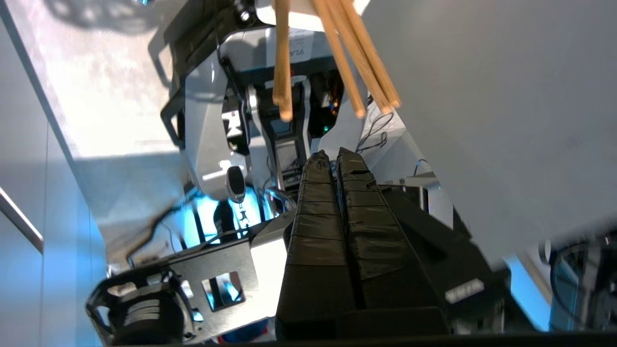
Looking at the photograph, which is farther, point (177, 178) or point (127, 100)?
point (177, 178)

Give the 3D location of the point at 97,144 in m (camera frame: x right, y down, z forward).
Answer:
(-0.647, -0.103, 0.962)

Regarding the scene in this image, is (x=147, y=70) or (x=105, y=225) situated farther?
(x=105, y=225)

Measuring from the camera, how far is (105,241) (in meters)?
1.426

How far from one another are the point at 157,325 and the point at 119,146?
2.629 feet

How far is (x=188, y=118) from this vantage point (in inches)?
28.52

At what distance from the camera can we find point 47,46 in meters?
0.714

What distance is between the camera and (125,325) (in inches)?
15.14

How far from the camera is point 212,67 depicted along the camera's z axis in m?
0.634

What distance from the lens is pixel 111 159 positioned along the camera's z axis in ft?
3.383

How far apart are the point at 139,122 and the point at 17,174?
1.446 feet

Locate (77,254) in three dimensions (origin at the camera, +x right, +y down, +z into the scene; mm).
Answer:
(-656, 221, 892)

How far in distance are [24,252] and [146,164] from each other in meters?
0.609

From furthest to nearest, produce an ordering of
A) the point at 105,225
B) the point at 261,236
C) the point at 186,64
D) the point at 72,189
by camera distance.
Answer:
1. the point at 105,225
2. the point at 72,189
3. the point at 186,64
4. the point at 261,236

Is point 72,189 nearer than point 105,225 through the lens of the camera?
Yes

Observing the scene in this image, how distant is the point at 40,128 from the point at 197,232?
1.039 m

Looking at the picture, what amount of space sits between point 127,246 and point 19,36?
43.77 inches

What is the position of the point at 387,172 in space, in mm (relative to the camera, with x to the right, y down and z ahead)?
(421, -28, 1645)

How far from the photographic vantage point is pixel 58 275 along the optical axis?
687 millimetres

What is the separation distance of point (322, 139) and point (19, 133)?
69.0 centimetres

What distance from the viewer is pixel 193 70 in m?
0.630

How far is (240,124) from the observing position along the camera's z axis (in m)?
0.828

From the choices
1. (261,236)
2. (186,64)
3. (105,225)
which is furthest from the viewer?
(105,225)
